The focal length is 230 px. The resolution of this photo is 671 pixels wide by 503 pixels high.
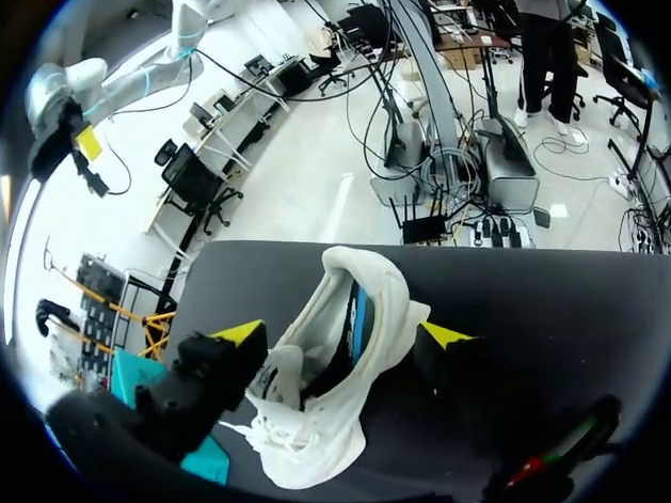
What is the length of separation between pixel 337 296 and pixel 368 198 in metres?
1.33

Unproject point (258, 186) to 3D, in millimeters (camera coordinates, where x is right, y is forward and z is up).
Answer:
(-875, 2380, 736)

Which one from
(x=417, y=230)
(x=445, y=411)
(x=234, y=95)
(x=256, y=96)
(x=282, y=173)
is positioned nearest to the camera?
(x=445, y=411)

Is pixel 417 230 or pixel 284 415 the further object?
pixel 417 230

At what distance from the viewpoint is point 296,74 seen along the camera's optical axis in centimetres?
337.1

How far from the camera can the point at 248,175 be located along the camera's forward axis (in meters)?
2.73

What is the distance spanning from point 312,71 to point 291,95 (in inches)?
32.72

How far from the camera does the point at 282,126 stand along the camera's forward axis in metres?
3.10

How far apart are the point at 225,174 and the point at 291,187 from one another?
72.50 inches

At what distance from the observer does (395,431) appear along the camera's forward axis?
16.7cm

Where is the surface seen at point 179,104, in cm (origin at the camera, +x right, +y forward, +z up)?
(-237.4, 222.3, 220.4)

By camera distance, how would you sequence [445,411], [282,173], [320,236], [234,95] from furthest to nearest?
1. [234,95]
2. [282,173]
3. [320,236]
4. [445,411]

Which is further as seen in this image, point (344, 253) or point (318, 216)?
point (318, 216)

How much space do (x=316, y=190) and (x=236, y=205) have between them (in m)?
1.22

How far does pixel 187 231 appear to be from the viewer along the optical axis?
2.68 meters

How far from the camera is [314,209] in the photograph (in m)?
1.68

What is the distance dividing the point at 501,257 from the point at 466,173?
87.2 cm

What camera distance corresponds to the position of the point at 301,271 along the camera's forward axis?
33.5 centimetres

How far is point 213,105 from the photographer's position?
232.3 centimetres

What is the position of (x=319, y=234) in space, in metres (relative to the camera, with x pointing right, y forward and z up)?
(-0.108, 1.522, 0.116)

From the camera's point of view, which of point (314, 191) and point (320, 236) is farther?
point (314, 191)

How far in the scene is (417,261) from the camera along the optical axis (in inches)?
9.87

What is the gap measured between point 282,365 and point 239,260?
13.30 inches
